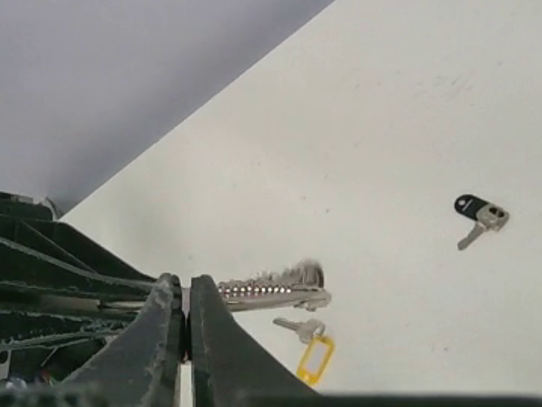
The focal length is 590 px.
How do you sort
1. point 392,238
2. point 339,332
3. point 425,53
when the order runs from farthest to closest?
point 425,53 > point 392,238 > point 339,332

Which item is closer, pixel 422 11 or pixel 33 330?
pixel 33 330

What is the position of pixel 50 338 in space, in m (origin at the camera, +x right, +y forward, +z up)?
(-0.073, 0.186, -0.045)

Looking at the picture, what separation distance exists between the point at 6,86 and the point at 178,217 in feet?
0.94

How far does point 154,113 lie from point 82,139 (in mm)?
115

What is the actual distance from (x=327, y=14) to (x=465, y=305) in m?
0.49

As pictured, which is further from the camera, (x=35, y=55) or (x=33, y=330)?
(x=35, y=55)

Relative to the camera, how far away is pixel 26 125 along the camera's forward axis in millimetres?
774

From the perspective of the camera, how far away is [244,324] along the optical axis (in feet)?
1.94

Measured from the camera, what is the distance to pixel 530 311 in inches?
19.69

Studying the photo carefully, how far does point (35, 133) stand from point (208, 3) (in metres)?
0.30

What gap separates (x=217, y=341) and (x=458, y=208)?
51.7cm

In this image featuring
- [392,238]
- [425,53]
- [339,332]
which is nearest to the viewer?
[339,332]

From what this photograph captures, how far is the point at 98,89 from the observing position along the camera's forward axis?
0.80 metres

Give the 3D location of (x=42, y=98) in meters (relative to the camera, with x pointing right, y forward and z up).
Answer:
(-0.309, 0.765, 0.143)

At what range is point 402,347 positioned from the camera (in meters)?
0.52

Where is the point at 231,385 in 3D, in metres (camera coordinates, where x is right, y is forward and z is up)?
(-0.006, 0.079, -0.025)

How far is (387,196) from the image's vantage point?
2.036 feet

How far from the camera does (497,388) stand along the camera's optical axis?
47.2 centimetres

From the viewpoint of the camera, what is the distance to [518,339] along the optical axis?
19.26 inches

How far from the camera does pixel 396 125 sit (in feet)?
2.21

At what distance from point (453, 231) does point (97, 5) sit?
20.18 inches

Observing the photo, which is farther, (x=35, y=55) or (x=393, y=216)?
(x=35, y=55)
